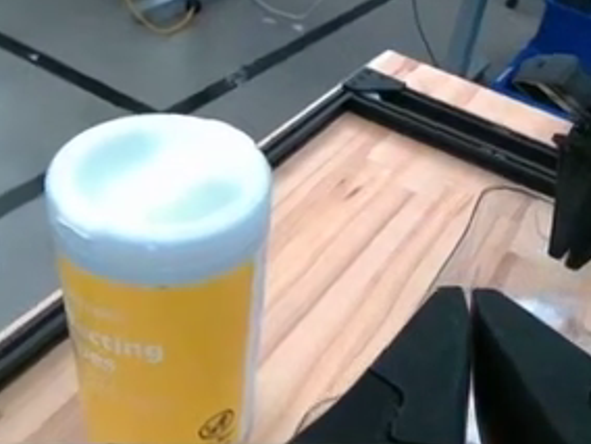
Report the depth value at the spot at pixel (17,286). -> 169.9 cm.
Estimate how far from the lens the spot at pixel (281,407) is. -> 49.7 cm.
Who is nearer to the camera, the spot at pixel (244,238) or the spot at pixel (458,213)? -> The spot at pixel (244,238).
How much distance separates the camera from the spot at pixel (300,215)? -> 65.8 cm.
